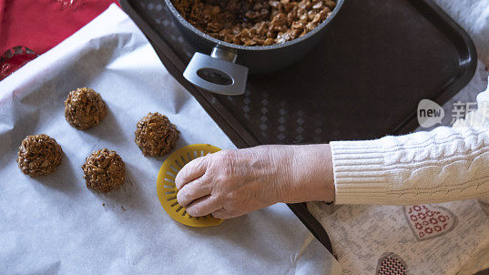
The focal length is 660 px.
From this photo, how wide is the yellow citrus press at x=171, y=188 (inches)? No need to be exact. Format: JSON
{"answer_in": 3}

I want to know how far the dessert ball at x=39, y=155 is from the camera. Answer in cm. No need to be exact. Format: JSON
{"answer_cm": 72}

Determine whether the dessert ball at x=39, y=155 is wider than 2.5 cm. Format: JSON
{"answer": true}

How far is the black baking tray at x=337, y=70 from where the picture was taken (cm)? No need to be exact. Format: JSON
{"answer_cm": 80}

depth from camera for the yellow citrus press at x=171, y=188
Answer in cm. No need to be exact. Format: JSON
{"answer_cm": 74}

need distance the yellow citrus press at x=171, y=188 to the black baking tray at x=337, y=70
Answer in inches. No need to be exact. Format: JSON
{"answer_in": 10}

